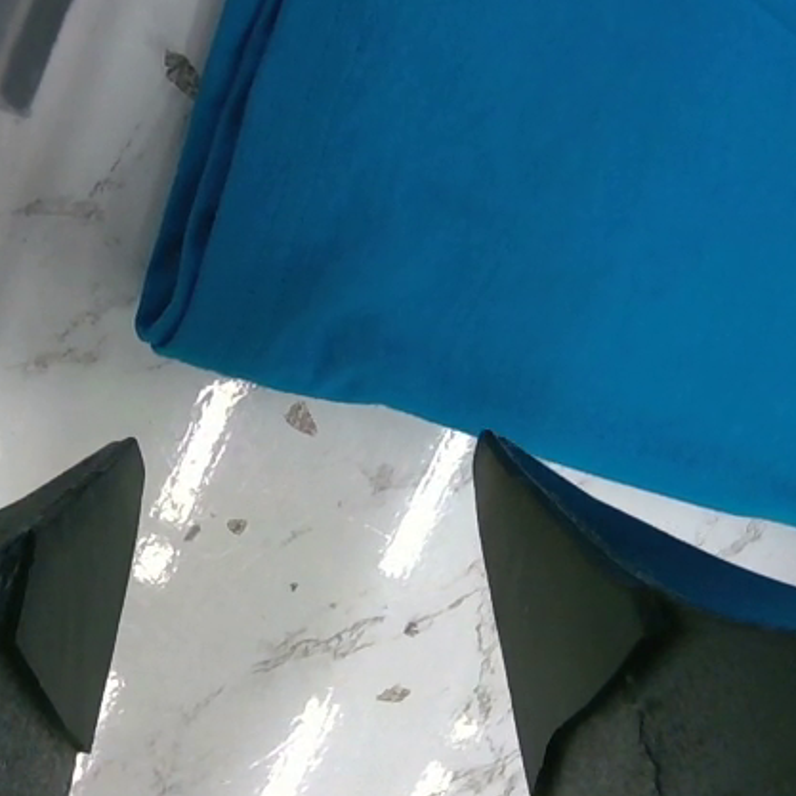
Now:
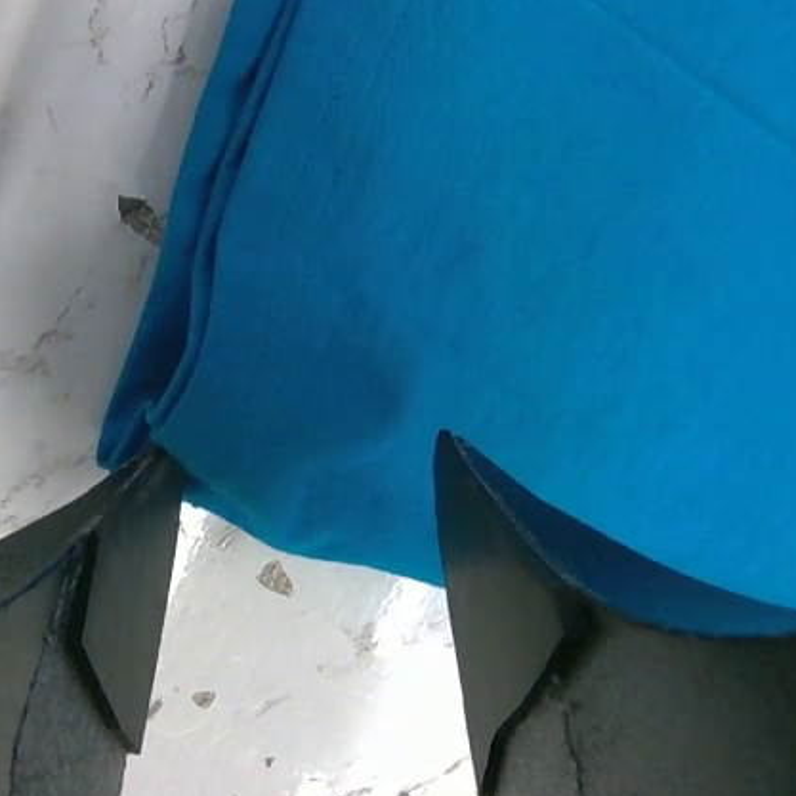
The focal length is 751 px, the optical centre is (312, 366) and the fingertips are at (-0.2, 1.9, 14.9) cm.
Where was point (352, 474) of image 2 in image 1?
[367, 318]
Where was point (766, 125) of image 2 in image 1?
[763, 4]
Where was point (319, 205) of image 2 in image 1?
[345, 68]
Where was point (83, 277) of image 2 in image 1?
[132, 132]
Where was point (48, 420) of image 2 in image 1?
[101, 263]
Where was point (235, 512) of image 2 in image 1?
[255, 373]
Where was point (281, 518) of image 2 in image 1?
[301, 367]
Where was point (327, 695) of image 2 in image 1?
[345, 529]
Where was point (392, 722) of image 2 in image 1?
[403, 557]
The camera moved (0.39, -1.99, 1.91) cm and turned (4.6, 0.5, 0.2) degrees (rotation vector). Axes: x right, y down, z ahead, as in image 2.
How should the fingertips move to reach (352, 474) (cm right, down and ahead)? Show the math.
Same point in image 1: (367, 318)
Lens distortion: small
Corrected for the turn = (367, 318) rotated by (-4.6, -0.5, -0.2) degrees = (360, 378)
Disparity in y = 378 − 474 = -96 px
Pixels from centre = 378 − 366 = 12 px
Depth = (focal length × move down − pixels from centre × move ahead) / disparity = (751 × (-1.99) − 12 × 1.91) / (-96) = (-1494.49 − 22.92) / (-96) = -1517.41 / (-96) = 15.8 cm
Right of the camera = (x − centre x) × depth / focal length = (352 − 312) × 15.8 / 751 = 0.8 cm
Down from the camera = (y − centre y) × depth / focal length = (474 − 366) × 15.8 / 751 = 2.3 cm
Offset = (right, down, depth) − fingertips = (0.8, 2.3, 15.8) − (-0.2, 1.9, 14.9) = (1.0, 0.4, 0.9) cm
Would closing now pinch that exact spot? yes
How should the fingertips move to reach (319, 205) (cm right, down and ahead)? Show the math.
Same point in image 1: (345, 68)
Lens distortion: small
Corrected for the turn = (345, 68) rotated by (-4.6, -0.5, -0.2) degrees = (337, 136)
Disparity in y = 136 − 205 = -69 px
Pixels from centre = 136 − 366 = -230 px
Depth = (focal length × move down − pixels from centre × move ahead) / disparity = (751 × (-1.99) − (-230) × 1.91) / (-69) = (-1494.49 − (-439.3)) / (-69) = -1055.19 / (-69) = 15.3 cm
Right of the camera = (x − centre x) × depth / focal length = (319 − 312) × 15.3 / 751 = 0.1 cm
Down from the camera = (y − centre y) × depth / focal length = (205 − 366) × 15.3 / 751 = -3.3 cm
Offset = (right, down, depth) − fingertips = (0.1, -3.3, 15.3) − (-0.2, 1.9, 14.9) = (0.3, -5.2, 0.4) cm
Would closing now pinch that exact spot? no
